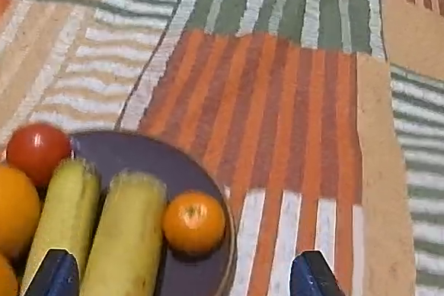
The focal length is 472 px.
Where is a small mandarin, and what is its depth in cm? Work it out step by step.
Location: (193, 221)
Endpoints: (161, 224), (227, 224)
Apparent size = 227 − 161 = 66 px
Physical size ≈ 3.6 cm
Depth = focal length × physical size ÷ apparent size = 472 × 3.6 ÷ 66 = 25.7 cm
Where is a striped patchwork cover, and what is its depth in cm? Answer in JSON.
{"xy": [271, 85], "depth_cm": 39.6}
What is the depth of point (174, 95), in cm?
38.3
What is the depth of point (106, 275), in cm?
22.8
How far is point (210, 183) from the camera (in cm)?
29.3
